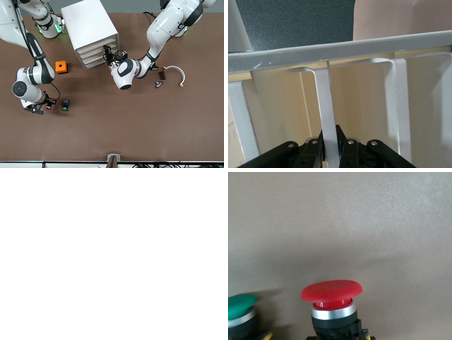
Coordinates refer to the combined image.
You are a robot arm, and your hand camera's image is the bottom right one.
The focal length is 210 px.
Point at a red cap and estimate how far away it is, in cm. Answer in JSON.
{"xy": [331, 292], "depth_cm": 13.1}
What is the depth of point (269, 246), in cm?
19.7
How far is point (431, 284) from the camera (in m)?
0.20
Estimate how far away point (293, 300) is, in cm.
20.7
